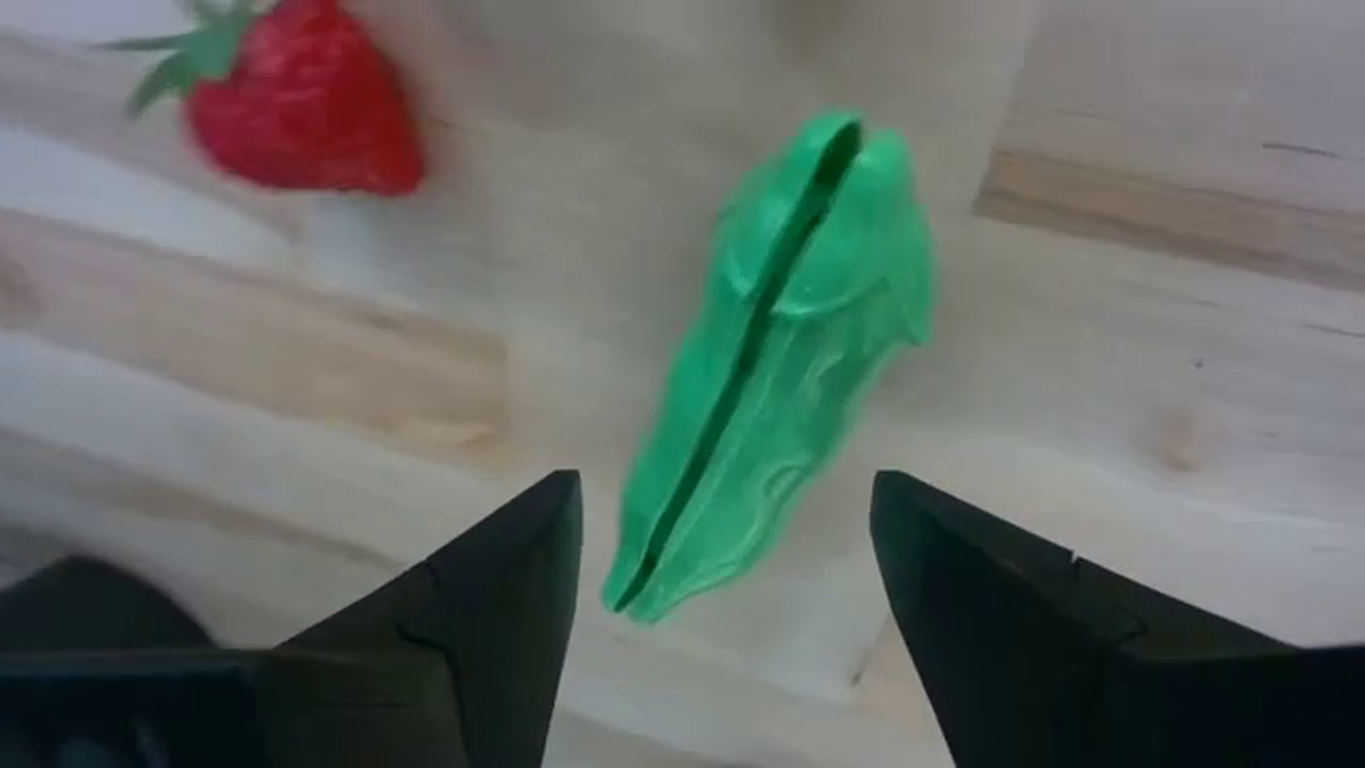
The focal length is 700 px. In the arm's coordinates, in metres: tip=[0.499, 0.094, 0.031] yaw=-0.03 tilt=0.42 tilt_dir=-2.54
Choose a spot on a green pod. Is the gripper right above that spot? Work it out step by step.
Green pod: pixel (773, 444)
Where the gripper would land: (752, 495)
Gap right in the image ≈ 0.003 m
Gap up in the image ≈ 0.010 m
Image right, in the arm's axes = (cos(yaw), sin(yaw)) = (cos(-0.03), sin(-0.03)) = (1.000, -0.030)
Image up, in the arm's axes = (-sin(yaw), cos(yaw)) = (0.030, 1.000)
Move = gap right · image right + gap up · image up = 0.003 · (1.000, -0.030) + 0.010 · (0.030, 1.000) = (0.003, 0.010) m
Target = tip + move = (0.499, 0.094) + (0.003, 0.010) = (0.502, 0.104) m
Distance to move = √(0.003² + 0.010²) = 0.010 m
Lined up (within 0.02 m)? 0.010 < 0.02, so yes
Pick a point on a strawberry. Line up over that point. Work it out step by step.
Strawberry: pixel (299, 107)
Where the gripper would land: (752, 495)
Gap right in the image ≈ -0.075 m
Gap up in the image ≈ 0.053 m
Image right, in the arm's axes = (cos(yaw), sin(yaw)) = (cos(-0.03), sin(-0.03)) = (1.000, -0.030)
Image up, in the arm's axes = (-sin(yaw), cos(yaw)) = (0.030, 1.000)
Move = gap right · image right + gap up · image up = -0.075 · (1.000, -0.030) + 0.053 · (0.030, 1.000) = (-0.073, 0.055) m
Target = tip + move = (0.499, 0.094) + (-0.073, 0.055) = (0.426, 0.149) m
Distance to move = √((-0.073)² + 0.055²) = 0.091 m
Already lined up (within 0.02 m)? 0.091 ≥ 0.02, so no
